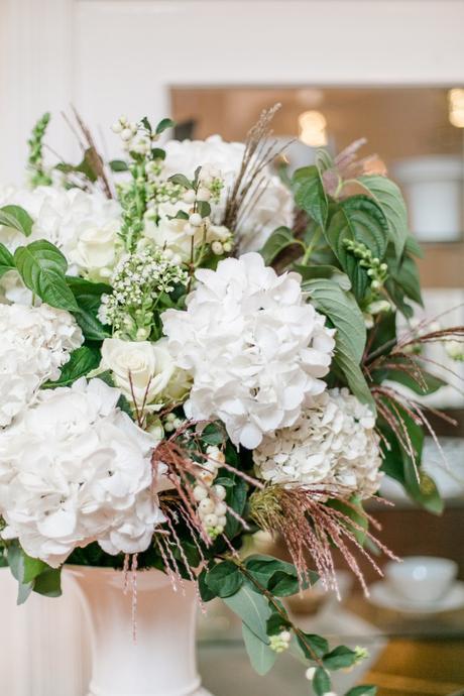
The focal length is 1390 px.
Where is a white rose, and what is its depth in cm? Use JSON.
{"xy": [138, 368], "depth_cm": 125.9}
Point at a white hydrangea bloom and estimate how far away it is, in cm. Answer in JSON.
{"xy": [249, 348], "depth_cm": 124.1}
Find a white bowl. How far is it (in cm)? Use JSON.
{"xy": [422, 577], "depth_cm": 192.6}
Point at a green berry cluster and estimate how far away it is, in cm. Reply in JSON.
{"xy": [368, 263], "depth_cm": 137.0}
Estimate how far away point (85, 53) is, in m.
1.88
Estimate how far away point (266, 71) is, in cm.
190.3
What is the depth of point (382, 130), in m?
1.93
